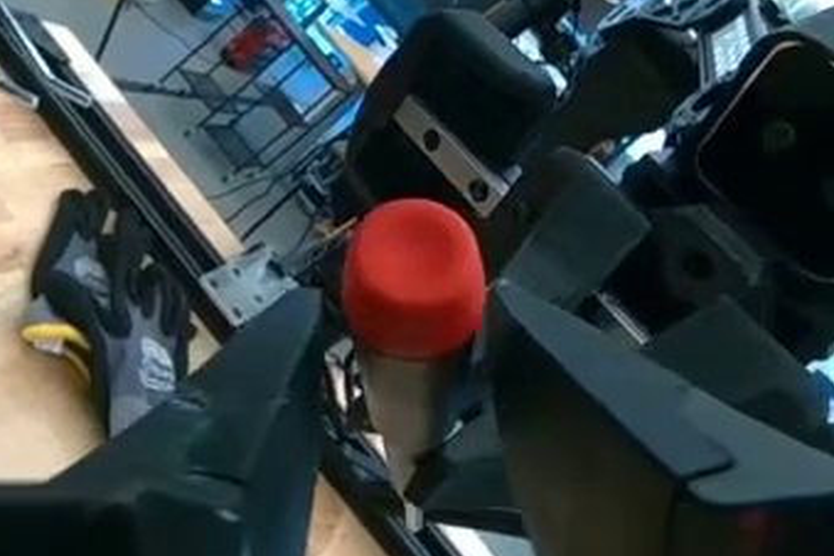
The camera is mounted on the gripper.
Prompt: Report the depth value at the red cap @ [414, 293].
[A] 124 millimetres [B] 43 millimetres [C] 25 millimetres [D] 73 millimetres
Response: D

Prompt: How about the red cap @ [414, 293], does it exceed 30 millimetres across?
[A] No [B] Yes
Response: A

